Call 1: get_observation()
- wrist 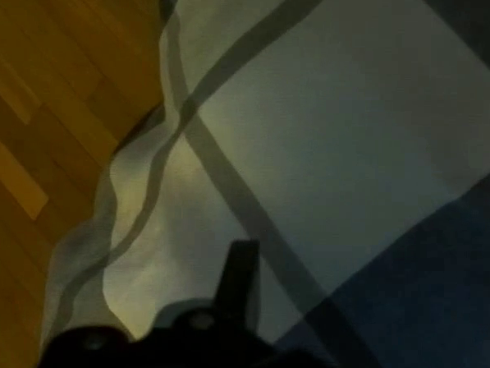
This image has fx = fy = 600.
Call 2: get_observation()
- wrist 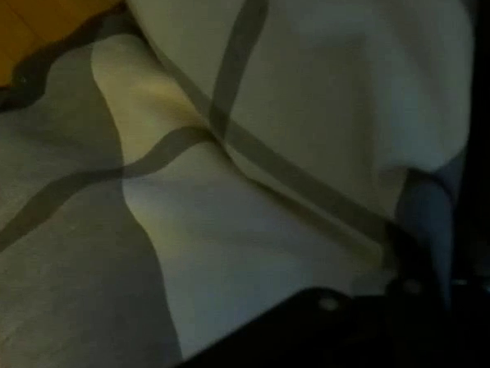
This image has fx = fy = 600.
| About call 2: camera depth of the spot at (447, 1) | 0.134 meters |
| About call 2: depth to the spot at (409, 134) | 0.138 meters |
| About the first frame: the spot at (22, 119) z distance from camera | 1.180 meters |
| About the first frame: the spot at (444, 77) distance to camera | 0.161 meters |
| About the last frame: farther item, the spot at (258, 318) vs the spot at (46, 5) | the spot at (46, 5) |
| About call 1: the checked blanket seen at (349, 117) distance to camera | 0.175 meters |
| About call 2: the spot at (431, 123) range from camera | 0.136 meters |
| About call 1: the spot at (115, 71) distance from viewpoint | 1.073 meters |
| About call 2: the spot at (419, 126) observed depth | 0.137 meters |
